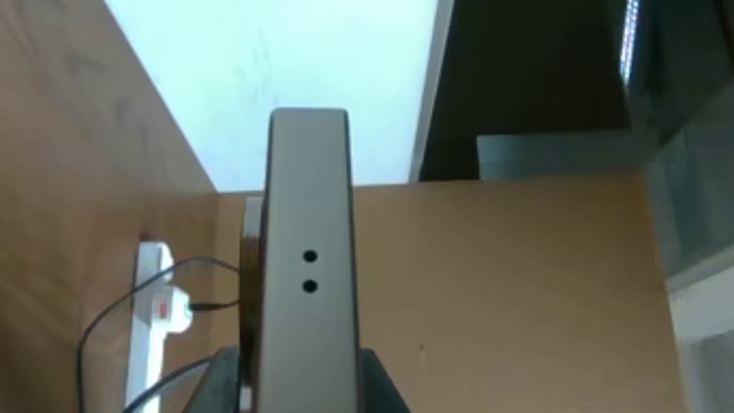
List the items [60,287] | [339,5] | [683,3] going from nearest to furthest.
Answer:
[60,287]
[339,5]
[683,3]

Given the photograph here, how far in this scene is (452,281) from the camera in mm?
1232

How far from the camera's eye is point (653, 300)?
1.209m

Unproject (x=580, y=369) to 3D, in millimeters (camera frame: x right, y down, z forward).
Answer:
(342, 259, 1179)

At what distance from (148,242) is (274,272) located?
2.585 feet

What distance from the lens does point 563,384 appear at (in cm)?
117.3

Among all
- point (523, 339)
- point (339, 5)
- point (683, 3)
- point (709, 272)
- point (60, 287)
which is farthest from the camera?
point (683, 3)

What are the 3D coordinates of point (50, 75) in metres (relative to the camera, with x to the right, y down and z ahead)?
(-0.275, -0.112, 0.576)

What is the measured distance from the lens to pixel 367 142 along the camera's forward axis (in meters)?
1.129

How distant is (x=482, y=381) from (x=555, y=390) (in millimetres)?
114

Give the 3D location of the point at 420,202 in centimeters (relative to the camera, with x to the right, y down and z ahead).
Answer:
(9.5, -1.0, 128.4)

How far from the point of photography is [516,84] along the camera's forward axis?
1.845 m

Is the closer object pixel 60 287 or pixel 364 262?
pixel 60 287

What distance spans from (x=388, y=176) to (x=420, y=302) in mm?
236

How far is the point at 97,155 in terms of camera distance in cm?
69.7

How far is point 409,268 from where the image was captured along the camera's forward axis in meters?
1.242

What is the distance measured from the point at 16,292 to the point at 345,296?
510mm

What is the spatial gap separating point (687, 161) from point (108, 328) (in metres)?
3.352

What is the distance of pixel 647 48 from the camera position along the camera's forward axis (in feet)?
11.365

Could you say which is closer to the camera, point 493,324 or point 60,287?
point 60,287

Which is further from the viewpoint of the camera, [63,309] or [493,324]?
[493,324]

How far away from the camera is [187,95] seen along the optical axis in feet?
3.071
